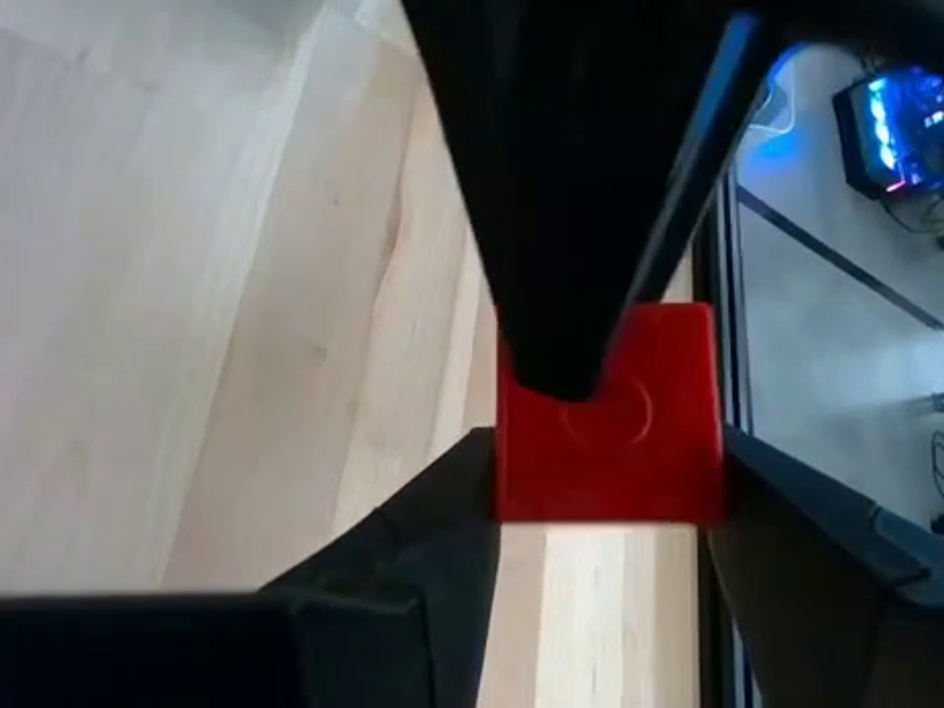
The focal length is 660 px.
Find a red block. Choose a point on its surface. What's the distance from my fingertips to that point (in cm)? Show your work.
Where the fingertips would meet: at (585, 459), depth ≈ 10.9 cm
Red block: at (609, 458), depth ≈ 9.3 cm
Ahead = object depth − fingertip depth = 9.3 − 10.9 = -1.6 cm
Right of the fingertips ≈ 0.2 cm
Down from the fingertips ≈ -0.3 cm
Distance = √(ahead² + right² + down²) = √((-1.6)² + 0.2² + (-0.3)²) = 1.6 cm
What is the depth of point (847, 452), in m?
2.304
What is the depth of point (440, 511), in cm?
7.5
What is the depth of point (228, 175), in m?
0.241
